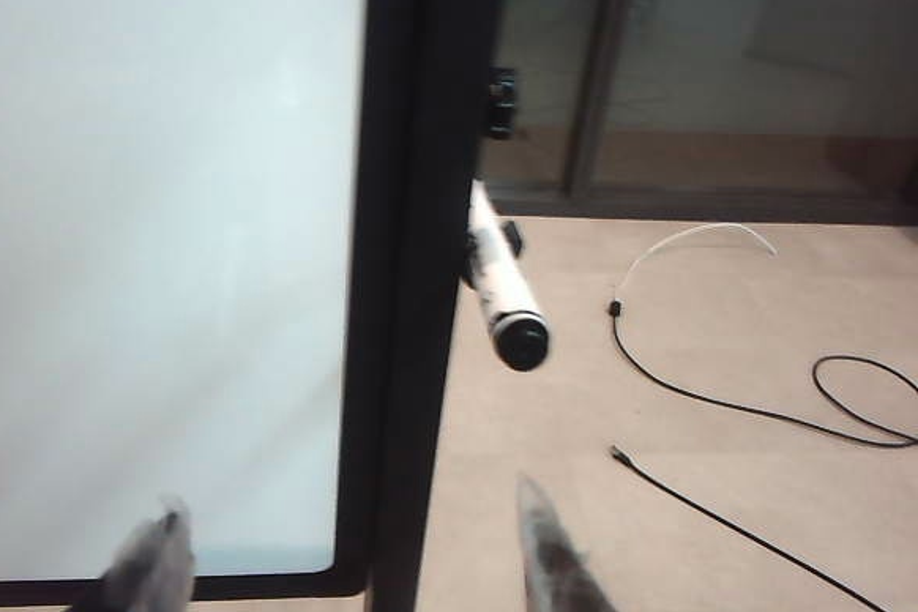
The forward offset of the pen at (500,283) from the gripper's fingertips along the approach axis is 4in.
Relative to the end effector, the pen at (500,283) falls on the right.
